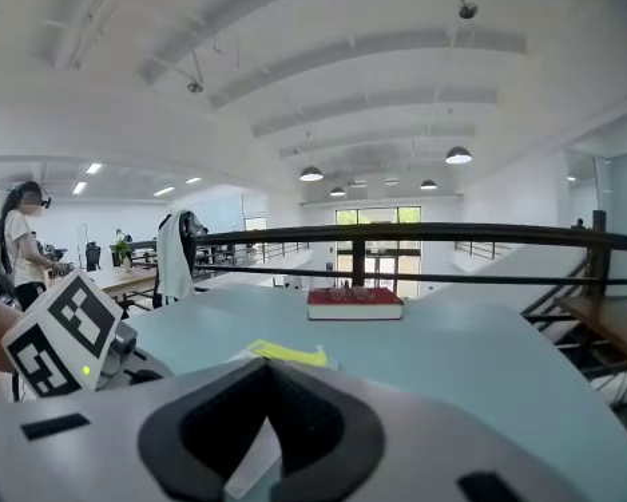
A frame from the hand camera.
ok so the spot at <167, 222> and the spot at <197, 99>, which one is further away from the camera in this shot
the spot at <197, 99>

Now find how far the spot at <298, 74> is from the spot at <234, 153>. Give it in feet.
7.0 feet

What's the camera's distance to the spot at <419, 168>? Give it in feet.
19.4 feet

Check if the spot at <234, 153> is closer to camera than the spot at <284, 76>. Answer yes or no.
no

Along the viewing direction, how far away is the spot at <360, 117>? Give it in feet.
14.2 feet

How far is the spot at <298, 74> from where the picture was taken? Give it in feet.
9.5 feet

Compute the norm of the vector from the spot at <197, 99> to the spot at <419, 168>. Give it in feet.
20.2 feet

